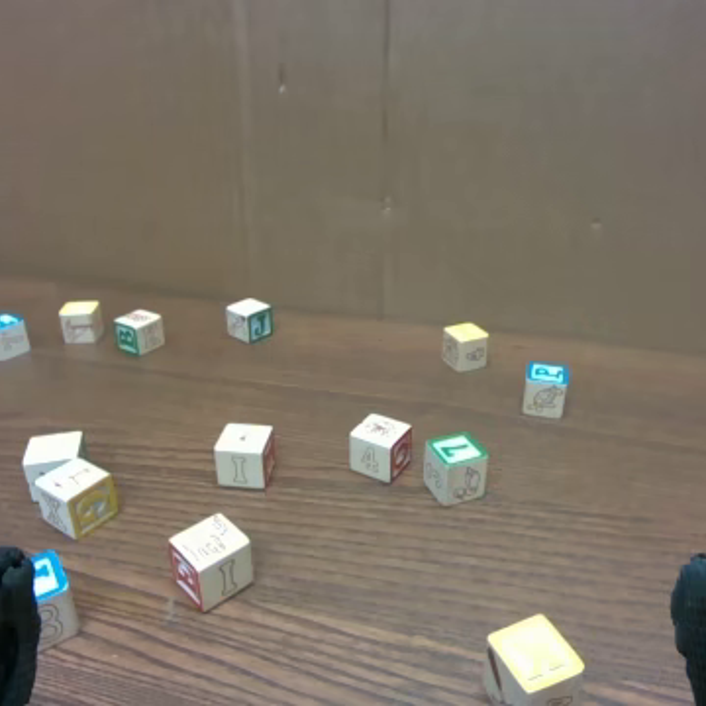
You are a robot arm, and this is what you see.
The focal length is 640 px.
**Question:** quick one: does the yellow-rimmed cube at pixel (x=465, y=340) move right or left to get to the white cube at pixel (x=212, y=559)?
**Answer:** left

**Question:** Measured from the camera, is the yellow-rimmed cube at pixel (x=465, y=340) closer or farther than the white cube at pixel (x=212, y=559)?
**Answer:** farther

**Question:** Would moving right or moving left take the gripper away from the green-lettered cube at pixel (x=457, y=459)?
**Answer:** left

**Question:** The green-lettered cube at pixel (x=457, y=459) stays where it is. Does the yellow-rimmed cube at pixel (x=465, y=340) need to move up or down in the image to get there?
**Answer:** down

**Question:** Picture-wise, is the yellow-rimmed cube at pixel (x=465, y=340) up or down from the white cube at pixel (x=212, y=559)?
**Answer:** up

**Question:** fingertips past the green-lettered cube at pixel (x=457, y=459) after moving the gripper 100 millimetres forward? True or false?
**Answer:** false

